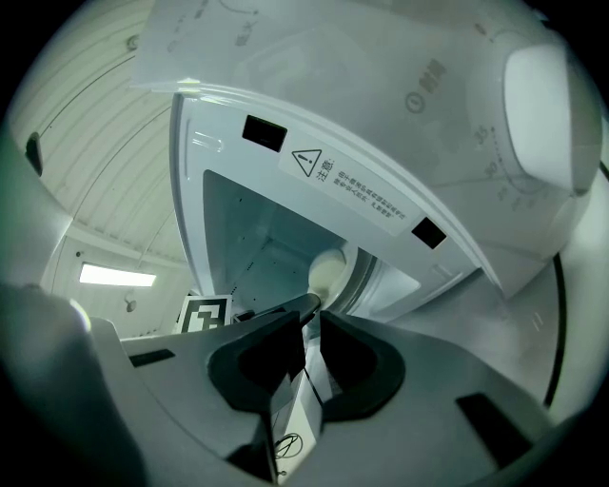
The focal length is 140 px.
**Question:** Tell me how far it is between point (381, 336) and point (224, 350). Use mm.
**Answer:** 74mm

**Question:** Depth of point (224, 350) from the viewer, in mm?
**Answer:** 47mm

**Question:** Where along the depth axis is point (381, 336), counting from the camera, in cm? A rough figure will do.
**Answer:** 6cm

